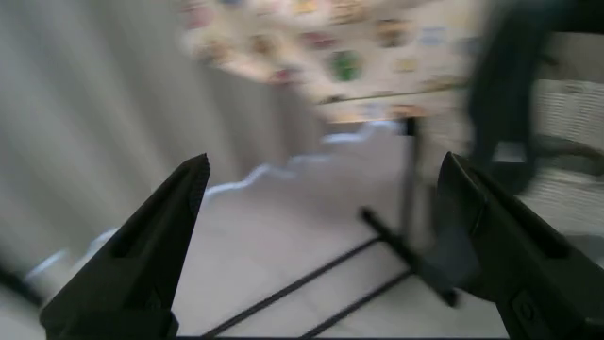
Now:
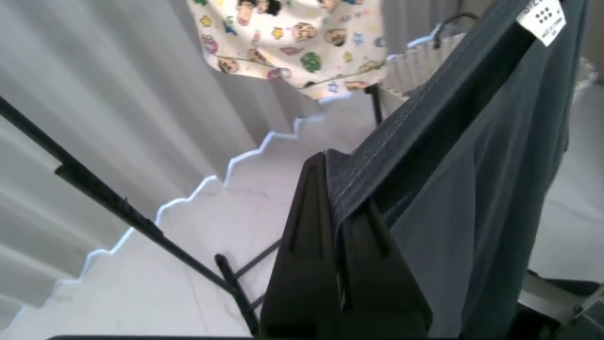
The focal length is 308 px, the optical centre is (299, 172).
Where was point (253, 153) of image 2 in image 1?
[236, 186]
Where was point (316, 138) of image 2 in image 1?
[319, 183]
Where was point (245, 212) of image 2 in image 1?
[210, 261]
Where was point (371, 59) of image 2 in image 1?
[443, 73]
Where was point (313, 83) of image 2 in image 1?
[339, 99]
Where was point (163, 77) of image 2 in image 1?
[140, 71]
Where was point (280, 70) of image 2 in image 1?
[293, 72]
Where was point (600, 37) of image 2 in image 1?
out of view
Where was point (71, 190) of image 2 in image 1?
out of view
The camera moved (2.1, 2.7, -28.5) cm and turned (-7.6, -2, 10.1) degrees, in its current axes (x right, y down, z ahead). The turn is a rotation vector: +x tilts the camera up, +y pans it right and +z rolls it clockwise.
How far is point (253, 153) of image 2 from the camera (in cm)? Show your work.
In image 1: (236, 186)
Lens distortion: small
With the camera's turn undone = (236, 186) rotated by (7.6, 2, -10.1) degrees = (247, 155)
Parallax in x = 247 − 253 = -6 px, too small to triangulate
Depth by eye ≈ 155.1 cm
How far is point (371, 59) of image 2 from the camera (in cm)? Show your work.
In image 1: (443, 73)
Lens distortion: small
With the camera's turn undone = (443, 73) rotated by (7.6, 2, -10.1) degrees = (440, -4)
Parallax in x = 440 − 371 = 69 px
Pixels from centre = 440 − 299 = 141 px
Depth = (focal length × move right − pixels from centre × move ahead) / parallax = (308 × 2.1 − 141 × (-28.5)) / 69 = (646.8 − (-4018.5)) / 69 = 4665.3 / 69 = 67.6 cm
